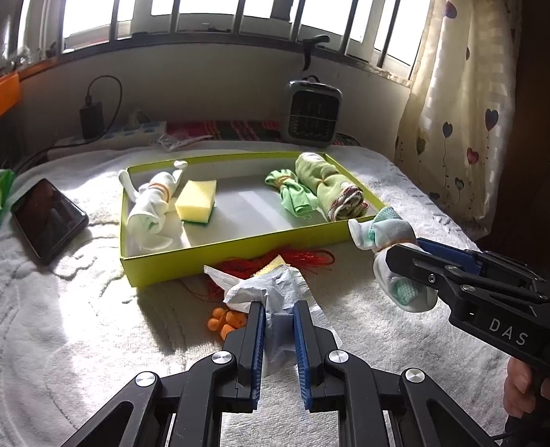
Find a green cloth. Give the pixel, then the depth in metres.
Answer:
(294, 196), 0.279 metres

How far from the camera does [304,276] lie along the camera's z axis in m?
0.222

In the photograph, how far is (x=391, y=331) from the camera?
187 millimetres

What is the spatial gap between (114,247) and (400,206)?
0.391 m

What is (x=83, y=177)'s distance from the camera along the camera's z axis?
0.947 ft

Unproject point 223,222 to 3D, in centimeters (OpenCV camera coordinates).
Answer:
(-5.2, -0.2, 25.0)

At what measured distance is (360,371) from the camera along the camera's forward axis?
0.064m

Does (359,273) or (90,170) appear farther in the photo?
(90,170)

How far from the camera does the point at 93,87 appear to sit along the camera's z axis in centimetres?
37.8

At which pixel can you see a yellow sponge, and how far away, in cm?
(196, 202), 22.0 cm

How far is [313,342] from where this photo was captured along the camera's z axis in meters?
0.080

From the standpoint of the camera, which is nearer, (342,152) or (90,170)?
(90,170)

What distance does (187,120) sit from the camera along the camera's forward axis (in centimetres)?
52.2

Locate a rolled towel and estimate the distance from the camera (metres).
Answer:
(330,190), 0.272 metres

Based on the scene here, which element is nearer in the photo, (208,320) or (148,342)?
(148,342)

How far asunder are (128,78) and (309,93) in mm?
386

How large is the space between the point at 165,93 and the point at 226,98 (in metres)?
0.142

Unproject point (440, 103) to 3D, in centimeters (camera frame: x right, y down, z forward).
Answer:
(44.1, -33.4, 50.7)

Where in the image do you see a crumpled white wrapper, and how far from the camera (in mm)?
[267,291], 111 mm

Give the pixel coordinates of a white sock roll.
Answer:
(152, 208)

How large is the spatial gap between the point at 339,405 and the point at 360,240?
0.436 ft

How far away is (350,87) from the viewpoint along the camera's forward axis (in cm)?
58.9
